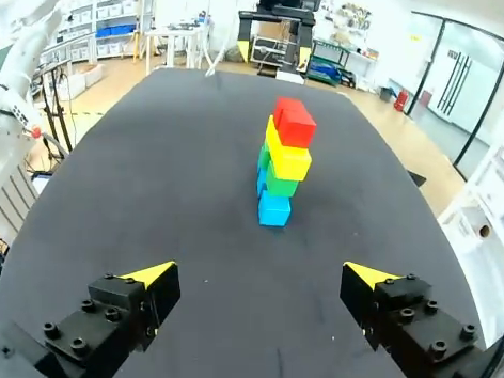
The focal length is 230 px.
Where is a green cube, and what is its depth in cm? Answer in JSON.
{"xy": [279, 188], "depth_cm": 25.0}
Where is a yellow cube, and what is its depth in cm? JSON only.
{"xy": [290, 161], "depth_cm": 22.5}
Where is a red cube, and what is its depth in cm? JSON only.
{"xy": [296, 127], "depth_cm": 22.1}
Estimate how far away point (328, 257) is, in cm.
24.9
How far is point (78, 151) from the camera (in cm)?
28.2
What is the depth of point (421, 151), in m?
2.598
